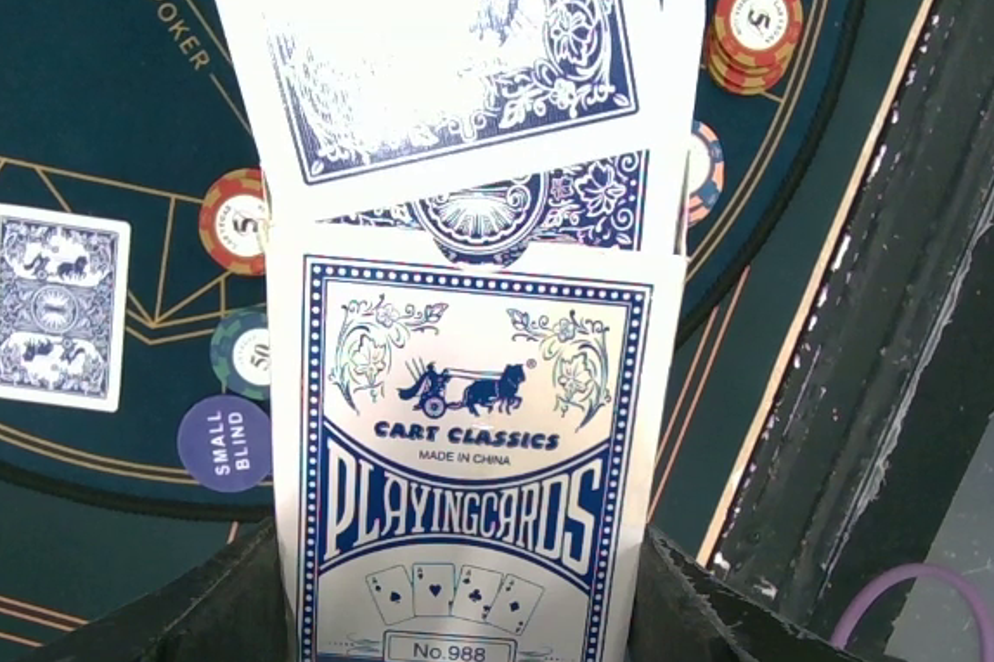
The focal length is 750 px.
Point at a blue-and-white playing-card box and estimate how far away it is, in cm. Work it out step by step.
Location: (470, 380)
Opposite edges: (275, 455), (647, 498)
Span in pixels = √((647 - 275)² + (498 - 455)²) = 374 px
Physical span ≈ 6.2 cm
Distance = focal length × physical span / span in pixels = 750 × 6.2 / 374 = 12.4 cm
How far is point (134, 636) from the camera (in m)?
0.086
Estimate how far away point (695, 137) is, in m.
0.330
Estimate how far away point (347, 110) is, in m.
0.108
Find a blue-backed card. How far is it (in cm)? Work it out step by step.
Location: (58, 255)
Opposite edges: (46, 402), (58, 212)
Span in pixels = √((58 - 46)² + (402 - 212)²) = 190 px
Physical span ≈ 8.8 cm
Distance = focal length × physical span / span in pixels = 750 × 8.8 / 190 = 34.7 cm
